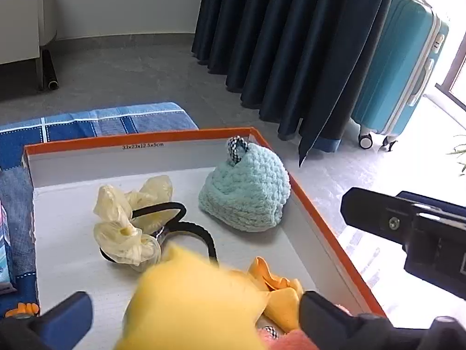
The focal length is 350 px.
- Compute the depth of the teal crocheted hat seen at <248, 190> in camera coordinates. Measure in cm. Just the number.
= 26.8
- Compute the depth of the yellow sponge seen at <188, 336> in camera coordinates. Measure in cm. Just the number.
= 10.9
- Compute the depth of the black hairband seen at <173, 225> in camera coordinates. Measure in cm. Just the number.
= 28.5
